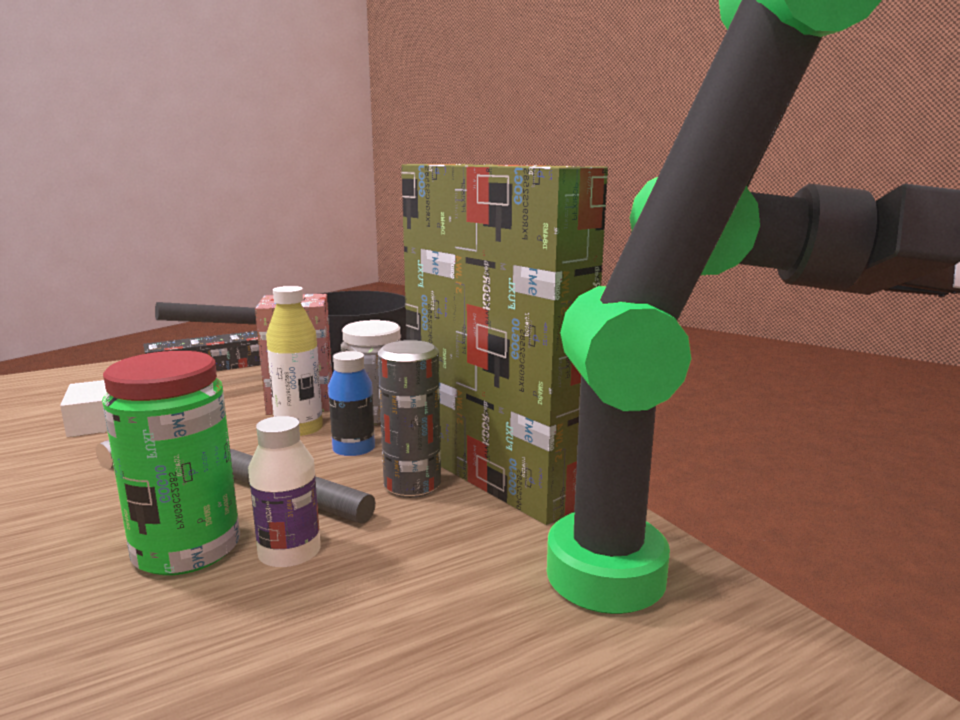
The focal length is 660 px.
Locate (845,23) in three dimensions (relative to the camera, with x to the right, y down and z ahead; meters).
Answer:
(0.193, -0.178, 0.351)

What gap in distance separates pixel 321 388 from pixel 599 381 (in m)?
0.466

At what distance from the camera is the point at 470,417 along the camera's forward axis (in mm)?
601

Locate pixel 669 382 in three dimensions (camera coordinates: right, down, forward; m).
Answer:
(0.115, 0.014, 0.403)

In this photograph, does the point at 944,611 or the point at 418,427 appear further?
the point at 944,611

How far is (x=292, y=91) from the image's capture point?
4139mm

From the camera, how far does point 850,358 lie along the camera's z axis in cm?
316.7

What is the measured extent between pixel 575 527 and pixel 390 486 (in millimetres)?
197

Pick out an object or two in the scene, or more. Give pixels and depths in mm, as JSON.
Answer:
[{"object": "bottle", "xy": [351, 406], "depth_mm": 662}, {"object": "jar", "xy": [171, 460], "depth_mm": 455}]

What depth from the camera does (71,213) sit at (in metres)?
3.226

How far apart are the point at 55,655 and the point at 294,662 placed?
0.148 m

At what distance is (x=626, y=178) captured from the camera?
12.303 ft

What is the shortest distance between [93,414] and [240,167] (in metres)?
3.569

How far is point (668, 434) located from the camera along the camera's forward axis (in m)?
2.296

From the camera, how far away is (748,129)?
37.3 centimetres

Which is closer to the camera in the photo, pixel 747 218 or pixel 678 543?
pixel 747 218

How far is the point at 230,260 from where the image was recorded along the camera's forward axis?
398.6cm

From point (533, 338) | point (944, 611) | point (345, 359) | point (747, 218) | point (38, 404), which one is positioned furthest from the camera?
point (944, 611)
